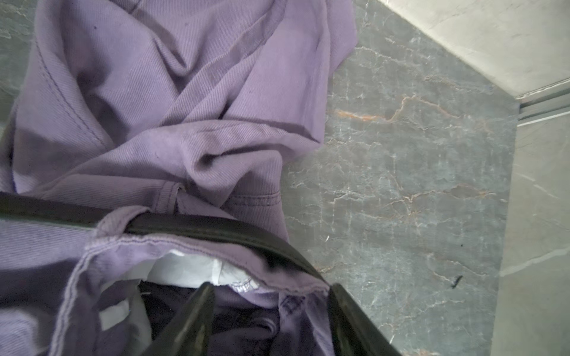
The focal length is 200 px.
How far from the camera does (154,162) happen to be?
0.132 meters

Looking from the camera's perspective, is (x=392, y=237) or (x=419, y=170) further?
(x=419, y=170)

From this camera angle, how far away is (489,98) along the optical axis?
299 mm

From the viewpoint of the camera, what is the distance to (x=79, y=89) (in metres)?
0.138

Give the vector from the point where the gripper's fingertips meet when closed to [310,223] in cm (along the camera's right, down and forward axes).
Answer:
(3.6, -0.7, 11.1)

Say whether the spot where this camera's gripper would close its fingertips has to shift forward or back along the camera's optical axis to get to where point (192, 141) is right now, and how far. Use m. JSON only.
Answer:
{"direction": "forward", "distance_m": 0.029}

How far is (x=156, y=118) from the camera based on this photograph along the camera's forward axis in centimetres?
15.3

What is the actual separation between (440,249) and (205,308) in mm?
287

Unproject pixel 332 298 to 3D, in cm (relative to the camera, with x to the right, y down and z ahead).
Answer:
(2.5, 4.9, 8.7)

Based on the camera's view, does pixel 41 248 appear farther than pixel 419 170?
No

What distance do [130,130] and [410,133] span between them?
0.301m

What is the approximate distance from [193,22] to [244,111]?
3.74 inches

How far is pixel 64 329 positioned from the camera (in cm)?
7.5

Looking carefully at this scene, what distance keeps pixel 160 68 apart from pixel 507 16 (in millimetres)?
402

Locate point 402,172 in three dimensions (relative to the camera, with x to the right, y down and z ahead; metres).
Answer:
(0.156, -0.006, 0.244)

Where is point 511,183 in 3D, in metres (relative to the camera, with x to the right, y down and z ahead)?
(0.347, 0.007, 0.292)

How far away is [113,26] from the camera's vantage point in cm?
15.1

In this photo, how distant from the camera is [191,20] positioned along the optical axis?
17.6 cm

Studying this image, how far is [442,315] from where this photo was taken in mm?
237

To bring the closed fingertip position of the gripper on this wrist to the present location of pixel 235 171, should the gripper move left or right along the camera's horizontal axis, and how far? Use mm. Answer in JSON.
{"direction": "left", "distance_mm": 27}

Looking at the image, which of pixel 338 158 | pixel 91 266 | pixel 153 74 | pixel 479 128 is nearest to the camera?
pixel 91 266

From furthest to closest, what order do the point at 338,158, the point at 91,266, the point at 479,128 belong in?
the point at 479,128, the point at 338,158, the point at 91,266

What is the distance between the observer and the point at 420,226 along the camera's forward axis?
0.242 metres

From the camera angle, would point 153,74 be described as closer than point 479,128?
Yes

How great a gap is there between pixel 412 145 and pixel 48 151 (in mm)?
350

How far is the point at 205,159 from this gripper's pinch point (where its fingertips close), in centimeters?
8.5

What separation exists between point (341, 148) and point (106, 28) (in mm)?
228
